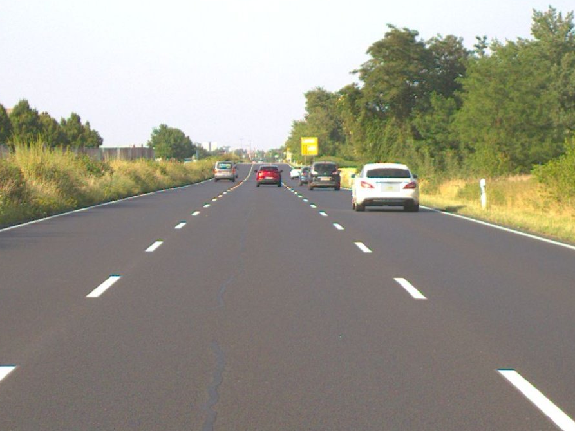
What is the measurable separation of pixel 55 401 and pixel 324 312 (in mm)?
7843

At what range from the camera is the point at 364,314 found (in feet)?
67.9

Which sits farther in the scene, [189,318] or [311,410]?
[189,318]

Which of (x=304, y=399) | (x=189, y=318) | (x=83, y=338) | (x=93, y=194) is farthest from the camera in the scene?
(x=93, y=194)

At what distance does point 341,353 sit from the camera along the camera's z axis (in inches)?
664

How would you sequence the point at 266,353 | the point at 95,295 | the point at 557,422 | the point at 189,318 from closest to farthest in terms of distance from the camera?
the point at 557,422 → the point at 266,353 → the point at 189,318 → the point at 95,295

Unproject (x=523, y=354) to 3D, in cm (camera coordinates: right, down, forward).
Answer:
(181, 106, 1701)

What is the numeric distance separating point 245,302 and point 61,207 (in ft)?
111

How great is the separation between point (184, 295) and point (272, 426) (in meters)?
11.5

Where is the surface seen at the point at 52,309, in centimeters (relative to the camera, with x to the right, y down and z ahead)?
(-226, 90, 2123)

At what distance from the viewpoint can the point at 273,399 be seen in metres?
13.7

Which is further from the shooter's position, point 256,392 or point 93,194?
point 93,194

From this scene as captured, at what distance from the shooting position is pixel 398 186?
209 feet

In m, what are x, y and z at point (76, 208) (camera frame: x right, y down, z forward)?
(-5.65, -0.21, 59.23)

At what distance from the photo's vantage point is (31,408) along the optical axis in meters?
13.2

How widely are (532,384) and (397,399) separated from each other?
1352 mm

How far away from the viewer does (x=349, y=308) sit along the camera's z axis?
852 inches

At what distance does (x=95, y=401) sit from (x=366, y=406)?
5.45 feet

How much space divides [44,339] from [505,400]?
527cm

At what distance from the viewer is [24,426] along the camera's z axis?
12277mm

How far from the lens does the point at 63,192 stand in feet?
195

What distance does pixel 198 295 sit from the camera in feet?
77.7

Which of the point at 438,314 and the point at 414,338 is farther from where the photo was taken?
the point at 438,314
